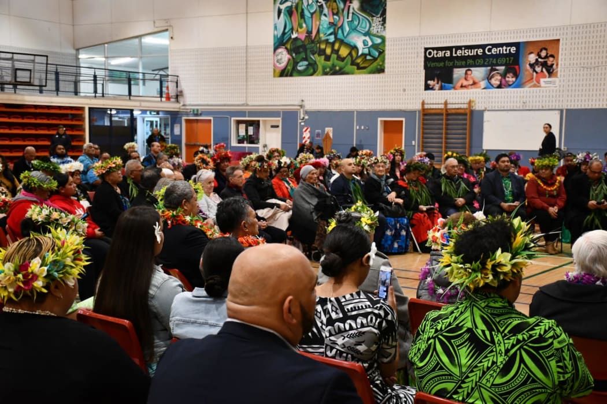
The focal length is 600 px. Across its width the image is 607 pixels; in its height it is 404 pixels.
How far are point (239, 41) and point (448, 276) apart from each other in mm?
16919

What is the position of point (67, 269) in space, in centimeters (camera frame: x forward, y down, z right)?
(206, 23, -81)

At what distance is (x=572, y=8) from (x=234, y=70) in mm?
9596

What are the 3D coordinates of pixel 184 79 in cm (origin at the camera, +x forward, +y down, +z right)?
(1941, -399, -386)

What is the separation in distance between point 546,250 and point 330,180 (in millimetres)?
3411

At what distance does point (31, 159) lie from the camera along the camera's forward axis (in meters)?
10.9

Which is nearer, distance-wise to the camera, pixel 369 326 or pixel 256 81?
pixel 369 326

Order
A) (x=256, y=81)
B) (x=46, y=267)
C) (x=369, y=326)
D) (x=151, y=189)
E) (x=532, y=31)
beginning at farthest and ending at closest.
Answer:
1. (x=256, y=81)
2. (x=532, y=31)
3. (x=151, y=189)
4. (x=369, y=326)
5. (x=46, y=267)

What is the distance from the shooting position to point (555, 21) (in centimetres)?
1384

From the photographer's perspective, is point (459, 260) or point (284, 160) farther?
point (284, 160)

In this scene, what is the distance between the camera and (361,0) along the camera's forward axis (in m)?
16.1

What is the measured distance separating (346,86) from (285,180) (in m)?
8.38

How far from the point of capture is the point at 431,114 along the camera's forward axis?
51.2 ft

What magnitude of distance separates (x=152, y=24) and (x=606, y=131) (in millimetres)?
13865

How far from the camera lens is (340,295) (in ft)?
8.34

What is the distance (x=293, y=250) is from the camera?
59.4 inches

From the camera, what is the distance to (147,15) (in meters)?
19.5

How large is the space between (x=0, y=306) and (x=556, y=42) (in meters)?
14.0

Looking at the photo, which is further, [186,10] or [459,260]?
[186,10]

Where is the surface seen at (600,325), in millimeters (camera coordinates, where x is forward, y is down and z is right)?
(2730, 566, 1358)

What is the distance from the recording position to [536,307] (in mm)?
2971

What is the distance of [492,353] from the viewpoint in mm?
2025

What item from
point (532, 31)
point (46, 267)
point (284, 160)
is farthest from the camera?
point (532, 31)
